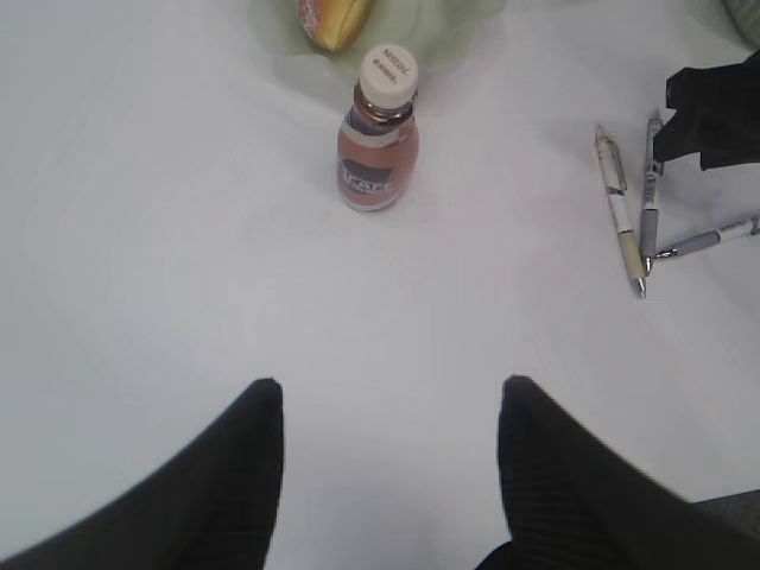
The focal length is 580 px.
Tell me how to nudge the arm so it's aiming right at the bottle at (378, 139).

0.6 centimetres to the left; 1.6 centimetres up.

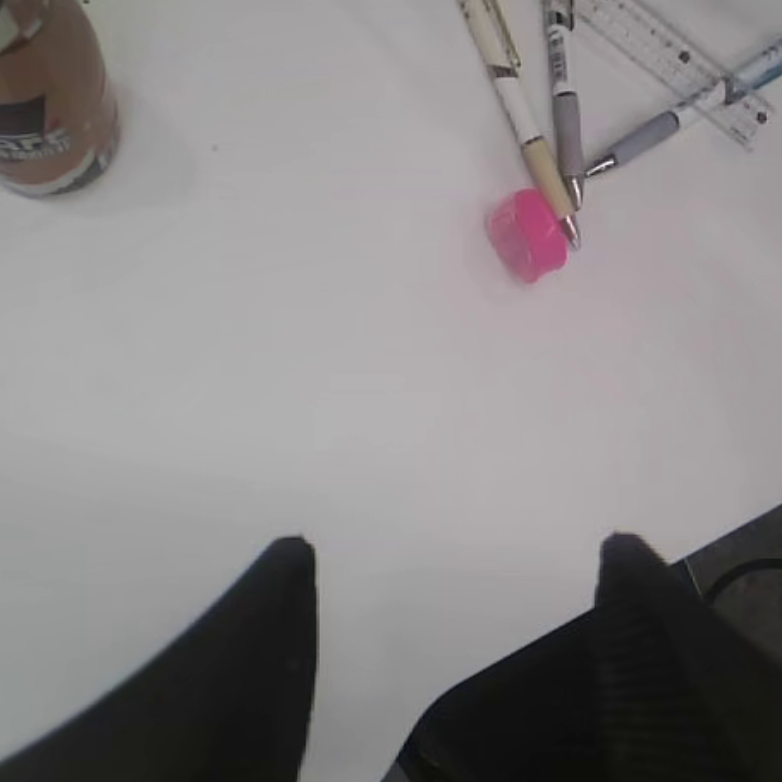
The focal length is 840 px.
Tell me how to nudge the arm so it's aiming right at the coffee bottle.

13.2 centimetres to the left; 6.9 centimetres up.

